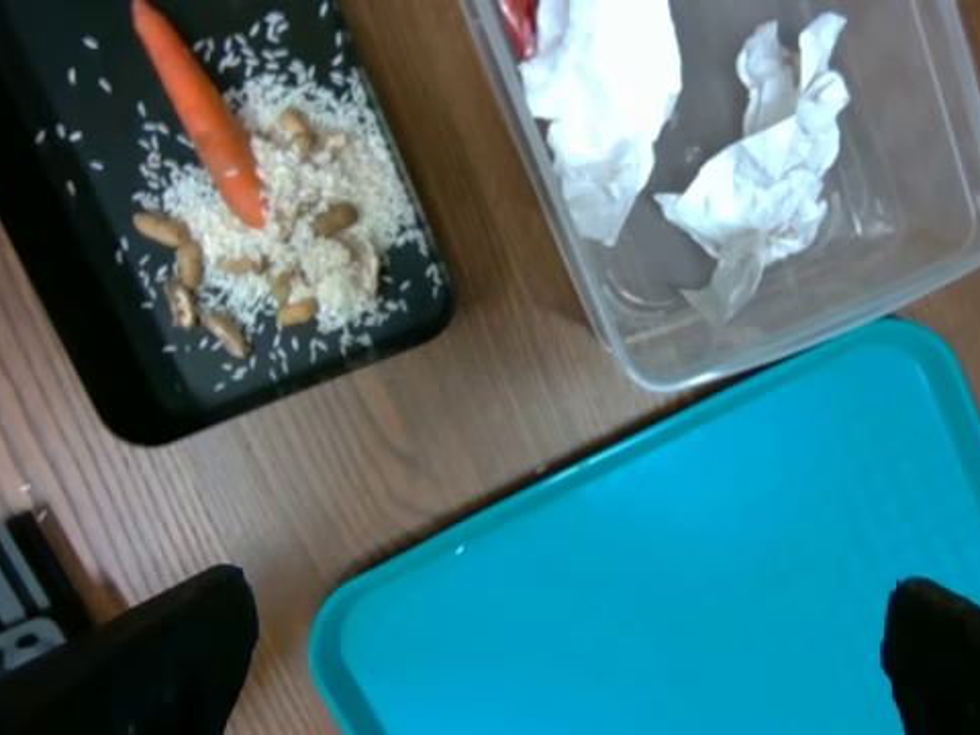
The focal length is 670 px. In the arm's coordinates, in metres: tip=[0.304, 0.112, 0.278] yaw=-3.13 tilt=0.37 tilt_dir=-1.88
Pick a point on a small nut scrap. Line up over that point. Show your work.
Small nut scrap: at (158, 227)
Where the gripper would land: (511, 375)
Error right in the image ≈ -0.183 m
Error up in the image ≈ 0.079 m
Image right, in the arm's axes = (cos(yaw), sin(yaw)) = (cos(-3.13), sin(-3.13)) = (-1.000, -0.012)
Image up, in the arm's axes = (-sin(yaw), cos(yaw)) = (0.012, -1.000)
Move = error right × image right + error up × image up = -0.183 × (-1.000, -0.012) + 0.079 × (0.012, -1.000) = (0.184, -0.077) m
Target = tip + move = (0.304, 0.112) + (0.184, -0.077) = (0.488, 0.035) m
Length of the move = √(0.184² + (-0.077)²) = 0.199 m
Lined up before the move (within 0.02 m)? 0.199 ≥ 0.02, so no
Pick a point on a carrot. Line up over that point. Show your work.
Carrot: at (217, 133)
Where the gripper would land: (511, 375)
Error right in the image ≈ -0.144 m
Error up in the image ≈ 0.123 m
Image right, in the arm's axes = (cos(yaw), sin(yaw)) = (cos(-3.13), sin(-3.13)) = (-1.000, -0.012)
Image up, in the arm's axes = (-sin(yaw), cos(yaw)) = (0.012, -1.000)
Move = error right × image right + error up × image up = -0.144 × (-1.000, -0.012) + 0.123 × (0.012, -1.000) = (0.145, -0.121) m
Target = tip + move = (0.304, 0.112) + (0.145, -0.121) = (0.449, -0.009) m
Length of the move = √(0.145² + (-0.121)²) = 0.189 m
Lined up before the move (within 0.02 m)? 0.189 ≥ 0.02, so no
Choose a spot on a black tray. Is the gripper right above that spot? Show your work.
Black tray: at (1, 50)
Where the gripper would land: (511, 375)
Error right in the image ≈ -0.255 m
Error up in the image ≈ 0.165 m
Image right, in the arm's axes = (cos(yaw), sin(yaw)) = (cos(-3.13), sin(-3.13)) = (-1.000, -0.012)
Image up, in the arm's axes = (-sin(yaw), cos(yaw)) = (0.012, -1.000)
Move = error right × image right + error up × image up = -0.255 × (-1.000, -0.012) + 0.165 × (0.012, -1.000) = (0.257, -0.162) m
Target = tip + move = (0.304, 0.112) + (0.257, -0.162) = (0.561, -0.050) m
Length of the move = √(0.257² + (-0.162)²) = 0.304 m
Lined up (within 0.02 m)? 0.304 ≥ 0.02, so no
